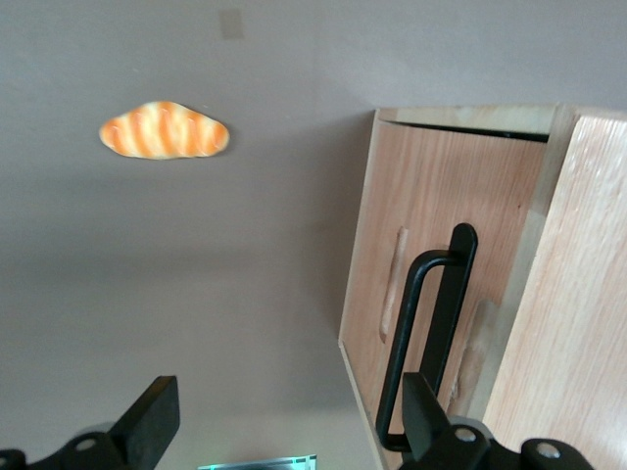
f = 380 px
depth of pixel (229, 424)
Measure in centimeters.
59.5

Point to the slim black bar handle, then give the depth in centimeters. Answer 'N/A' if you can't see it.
(450, 311), 26.1 centimetres

